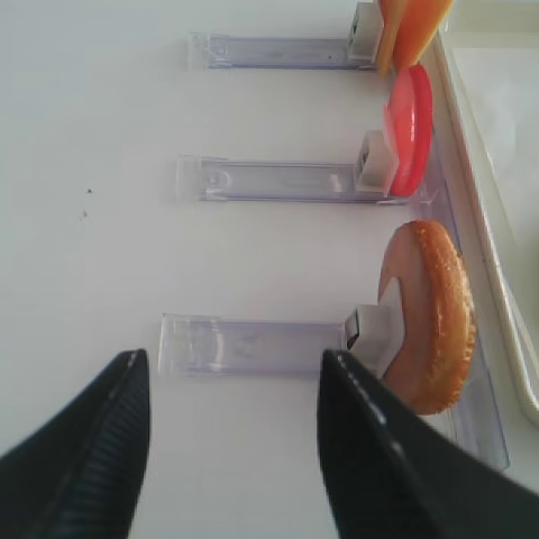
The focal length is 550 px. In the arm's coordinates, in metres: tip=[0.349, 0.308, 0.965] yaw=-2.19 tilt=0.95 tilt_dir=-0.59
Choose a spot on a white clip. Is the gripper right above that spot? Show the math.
White clip: at (377, 163)
Where the gripper would land: (246, 504)
Gap right in the image ≈ 0.091 m
Gap up in the image ≈ 0.195 m
Image right, in the arm's axes = (cos(yaw), sin(yaw)) = (cos(-2.19), sin(-2.19)) = (-0.580, -0.814)
Image up, in the arm's axes = (-sin(yaw), cos(yaw)) = (0.814, -0.580)
Move = gap right · image right + gap up · image up = 0.091 · (-0.580, -0.814) + 0.195 · (0.814, -0.580) = (0.106, -0.187) m
Target = tip + move = (0.349, 0.308) + (0.106, -0.187) = (0.455, 0.121) m
Length of the move = √(0.106² + (-0.187)²) = 0.215 m
Lined up (within 0.02 m)? 0.215 ≥ 0.02, so no
